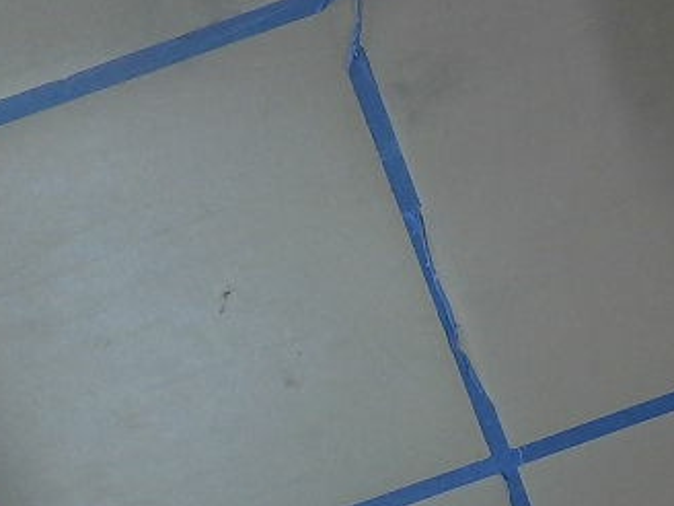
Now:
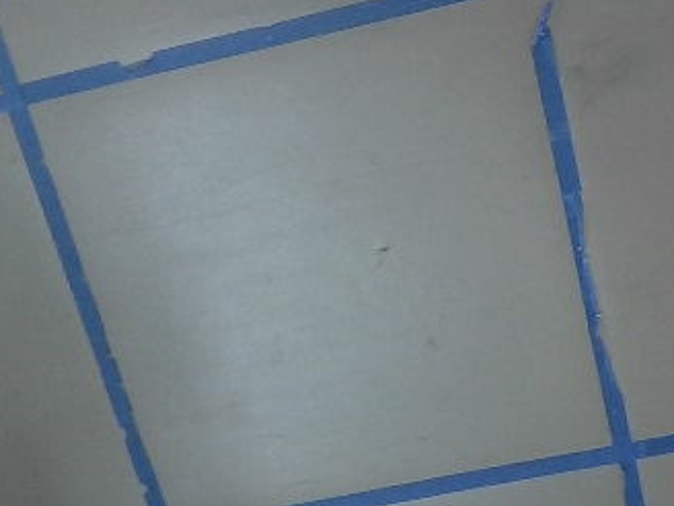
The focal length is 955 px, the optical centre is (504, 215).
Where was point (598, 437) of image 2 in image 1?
[476, 450]
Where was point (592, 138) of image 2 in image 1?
[423, 153]
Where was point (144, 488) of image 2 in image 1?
out of view
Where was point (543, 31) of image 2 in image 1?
[357, 51]
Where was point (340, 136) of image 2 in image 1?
[161, 184]
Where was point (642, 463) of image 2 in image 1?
[523, 470]
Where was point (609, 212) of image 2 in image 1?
[451, 225]
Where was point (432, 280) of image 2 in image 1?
[281, 319]
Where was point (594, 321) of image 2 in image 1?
[453, 336]
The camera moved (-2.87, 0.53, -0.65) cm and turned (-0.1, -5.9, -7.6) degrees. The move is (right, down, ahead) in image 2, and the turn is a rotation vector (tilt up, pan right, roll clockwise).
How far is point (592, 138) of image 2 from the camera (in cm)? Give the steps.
Same point in image 1: (423, 153)
Lens distortion: small
Corrected for the turn = (423, 153) rotated by (0.1, 5.9, 7.6) degrees = (530, 148)
Disparity in x = 530 − 592 = -62 px
Pixels from centre = 530 − 504 = 26 px
Depth = (focal length × move right − pixels from centre × move ahead) / disparity = (955 × (-2.87) − 26 × (-0.65)) / (-62) = (-2740.85 − (-16.9)) / (-62) = -2723.95 / (-62) = 43.9 cm
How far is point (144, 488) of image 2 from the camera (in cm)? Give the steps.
Same point in image 1: out of view, so can't triangulate
Depth ≈ 49.5 cm
